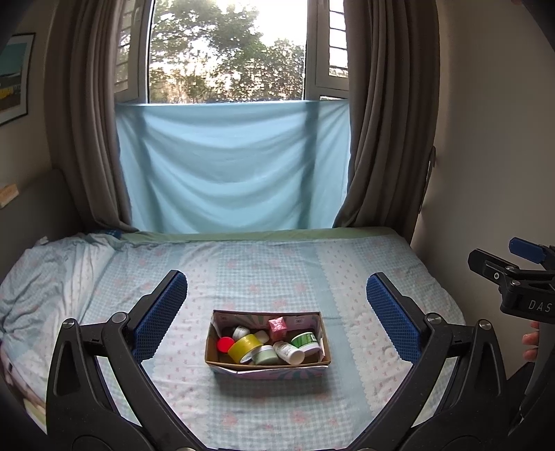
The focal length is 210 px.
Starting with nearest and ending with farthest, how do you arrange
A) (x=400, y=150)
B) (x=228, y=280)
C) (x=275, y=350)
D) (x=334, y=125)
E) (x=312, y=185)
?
(x=275, y=350)
(x=228, y=280)
(x=400, y=150)
(x=334, y=125)
(x=312, y=185)

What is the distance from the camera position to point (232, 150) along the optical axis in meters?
1.011

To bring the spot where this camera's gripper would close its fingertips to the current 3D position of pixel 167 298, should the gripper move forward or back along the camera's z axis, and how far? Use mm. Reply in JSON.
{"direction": "back", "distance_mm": 40}

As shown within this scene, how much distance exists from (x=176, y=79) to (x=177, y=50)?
0.169 m

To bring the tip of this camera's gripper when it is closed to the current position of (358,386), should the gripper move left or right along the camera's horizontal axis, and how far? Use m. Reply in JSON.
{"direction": "right", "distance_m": 0.224}

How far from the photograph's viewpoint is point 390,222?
1.099 m

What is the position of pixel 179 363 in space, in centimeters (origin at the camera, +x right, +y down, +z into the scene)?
(-28.2, 43.2, 45.8)

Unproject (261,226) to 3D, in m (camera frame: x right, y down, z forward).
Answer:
(-0.095, 0.072, 1.235)

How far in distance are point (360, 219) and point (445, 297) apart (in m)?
0.588

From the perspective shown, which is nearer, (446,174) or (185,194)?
(446,174)

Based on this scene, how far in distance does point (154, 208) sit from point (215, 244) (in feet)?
1.658

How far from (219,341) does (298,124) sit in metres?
0.971

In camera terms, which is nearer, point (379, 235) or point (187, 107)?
point (187, 107)

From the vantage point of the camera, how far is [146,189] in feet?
3.416

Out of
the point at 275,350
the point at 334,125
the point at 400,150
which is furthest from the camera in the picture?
the point at 334,125

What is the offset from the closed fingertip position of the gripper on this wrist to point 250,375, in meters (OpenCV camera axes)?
(-0.068, 0.382, 0.300)

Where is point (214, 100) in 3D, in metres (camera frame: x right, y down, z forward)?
(-0.316, -0.565, 0.931)

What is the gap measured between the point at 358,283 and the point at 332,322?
0.682ft

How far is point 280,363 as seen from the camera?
0.475 meters

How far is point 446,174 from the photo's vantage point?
2.586 feet

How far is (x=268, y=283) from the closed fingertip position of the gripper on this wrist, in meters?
0.668

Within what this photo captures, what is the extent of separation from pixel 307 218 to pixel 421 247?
0.692 metres

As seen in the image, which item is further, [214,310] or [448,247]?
[448,247]

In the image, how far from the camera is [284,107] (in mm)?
942

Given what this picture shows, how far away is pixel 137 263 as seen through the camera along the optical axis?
771 mm

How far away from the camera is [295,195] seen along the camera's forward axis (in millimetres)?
1168

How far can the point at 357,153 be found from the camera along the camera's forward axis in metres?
0.912
